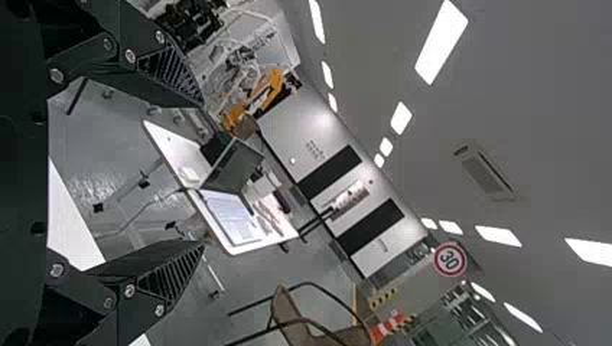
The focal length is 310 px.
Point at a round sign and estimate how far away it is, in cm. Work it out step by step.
Location: (451, 257)
Edges: (451, 242), (451, 276)
Size in the image = 276 - 242 = 34 px
Actual size ~ 45.5 cm
Distance from the camera = focal length * actual size / size in the image = 310 * 45.5 / 34 = 414.9 cm
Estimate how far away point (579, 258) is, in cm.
331.9
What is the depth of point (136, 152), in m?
2.551
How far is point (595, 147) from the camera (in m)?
2.237
